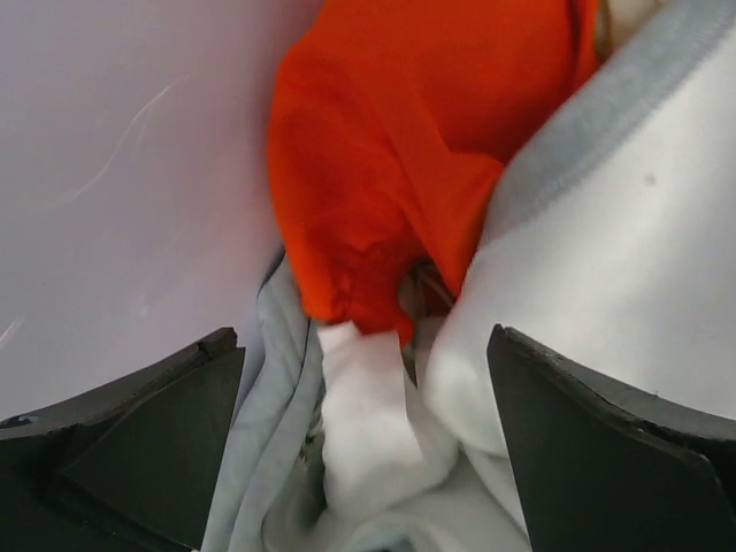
**Question:** Hey, is the hand aimed at the orange-red cloth at (391, 150) to within about 1.3 cm?
**Answer:** No.

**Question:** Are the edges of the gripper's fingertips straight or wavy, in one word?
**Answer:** Straight

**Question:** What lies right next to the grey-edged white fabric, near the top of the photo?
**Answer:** The orange-red cloth

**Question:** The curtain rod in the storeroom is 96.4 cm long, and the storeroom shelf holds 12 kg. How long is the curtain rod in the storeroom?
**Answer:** The curtain rod is 96.4 cm long.

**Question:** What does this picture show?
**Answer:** A close-up from between two dark gripper fingers of crumpled fabrics, one bright and others pale, beside a smooth, scratched pale surface.

